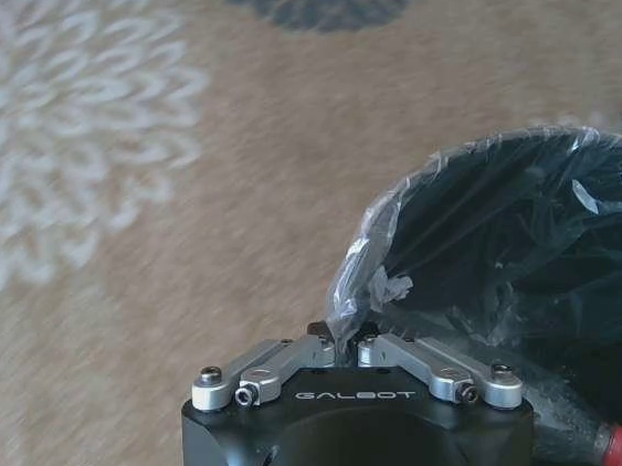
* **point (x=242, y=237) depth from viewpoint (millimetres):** 455
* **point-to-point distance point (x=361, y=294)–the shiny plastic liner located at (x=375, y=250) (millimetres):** 20
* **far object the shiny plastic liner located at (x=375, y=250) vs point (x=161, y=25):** point (x=161, y=25)
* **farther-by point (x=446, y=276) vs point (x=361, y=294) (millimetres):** 79
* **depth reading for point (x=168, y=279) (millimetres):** 430
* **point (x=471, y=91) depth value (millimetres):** 563
